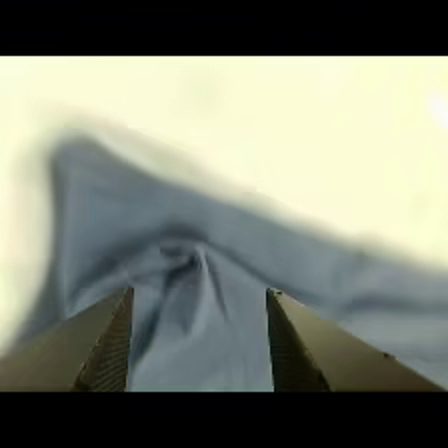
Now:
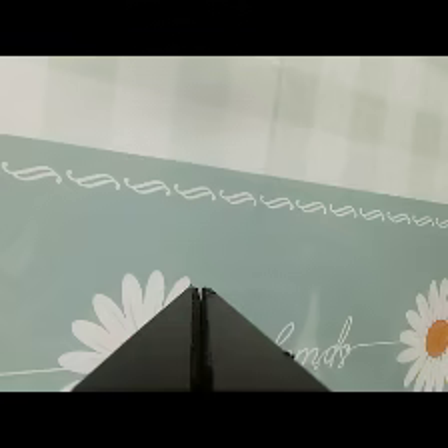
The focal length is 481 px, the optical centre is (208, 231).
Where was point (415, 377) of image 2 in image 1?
out of view
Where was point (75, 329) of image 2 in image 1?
out of view
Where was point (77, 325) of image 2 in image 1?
out of view
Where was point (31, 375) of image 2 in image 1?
out of view
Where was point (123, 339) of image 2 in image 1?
out of view
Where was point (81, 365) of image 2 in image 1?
out of view
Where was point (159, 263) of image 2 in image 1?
out of view
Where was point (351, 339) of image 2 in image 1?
out of view
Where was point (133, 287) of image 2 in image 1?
out of view
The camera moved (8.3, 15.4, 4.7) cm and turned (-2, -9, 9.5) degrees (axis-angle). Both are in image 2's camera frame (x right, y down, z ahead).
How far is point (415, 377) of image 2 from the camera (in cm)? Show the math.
Same point in image 1: out of view, so can't triangulate
Estimated depth ≈ 45.4 cm
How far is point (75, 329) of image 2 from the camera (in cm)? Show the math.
Same point in image 1: out of view, so can't triangulate
Estimated depth ≈ 28.5 cm
